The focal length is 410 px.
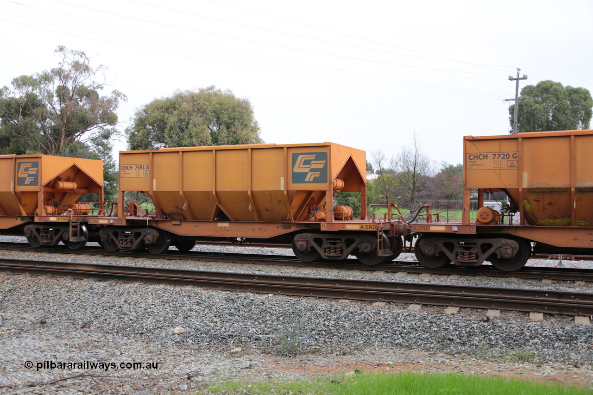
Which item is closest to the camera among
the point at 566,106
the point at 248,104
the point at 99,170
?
the point at 99,170

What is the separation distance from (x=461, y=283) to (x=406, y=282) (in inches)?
63.6

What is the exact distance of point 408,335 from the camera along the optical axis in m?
5.85

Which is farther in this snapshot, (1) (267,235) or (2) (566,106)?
(2) (566,106)

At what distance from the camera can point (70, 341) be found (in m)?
6.03

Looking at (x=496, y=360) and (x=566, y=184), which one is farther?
(x=566, y=184)

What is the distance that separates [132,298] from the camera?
7.69 m

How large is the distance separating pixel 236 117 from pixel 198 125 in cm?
352

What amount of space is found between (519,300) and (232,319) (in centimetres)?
465

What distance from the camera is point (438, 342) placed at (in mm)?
5586

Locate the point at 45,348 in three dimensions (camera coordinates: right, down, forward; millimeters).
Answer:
(-3402, 2044, 5562)

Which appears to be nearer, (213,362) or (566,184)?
(213,362)

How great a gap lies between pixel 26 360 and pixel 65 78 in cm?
4214

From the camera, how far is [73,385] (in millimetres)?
4352

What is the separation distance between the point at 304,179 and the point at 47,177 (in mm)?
9946

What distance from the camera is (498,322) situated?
598cm

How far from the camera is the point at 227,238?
13.0m

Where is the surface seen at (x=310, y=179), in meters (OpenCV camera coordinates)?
(0.37, -0.47, 11.07)

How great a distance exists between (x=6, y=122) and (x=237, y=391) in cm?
4559

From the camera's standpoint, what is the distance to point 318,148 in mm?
10945

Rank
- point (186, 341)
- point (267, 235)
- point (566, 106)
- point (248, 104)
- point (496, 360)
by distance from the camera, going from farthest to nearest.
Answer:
1. point (566, 106)
2. point (248, 104)
3. point (267, 235)
4. point (186, 341)
5. point (496, 360)

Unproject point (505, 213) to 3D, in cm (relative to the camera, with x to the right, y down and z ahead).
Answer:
(508, 39, 1001)

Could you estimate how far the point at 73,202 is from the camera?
1664cm
